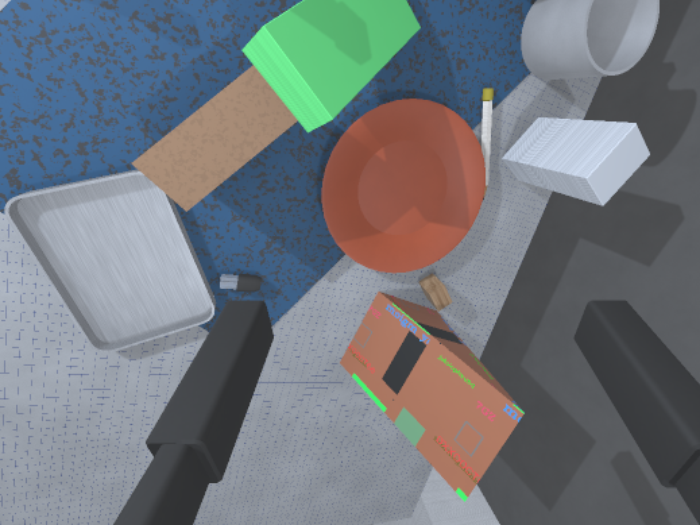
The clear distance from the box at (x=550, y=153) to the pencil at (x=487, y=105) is 20 mm.
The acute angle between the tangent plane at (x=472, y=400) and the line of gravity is 29 deg.
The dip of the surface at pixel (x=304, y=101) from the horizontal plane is 56 deg.
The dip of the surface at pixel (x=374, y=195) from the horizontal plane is 0 deg.
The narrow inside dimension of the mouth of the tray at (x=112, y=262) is 99 mm.
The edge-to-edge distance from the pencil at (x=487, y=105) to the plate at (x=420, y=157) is 10 mm.
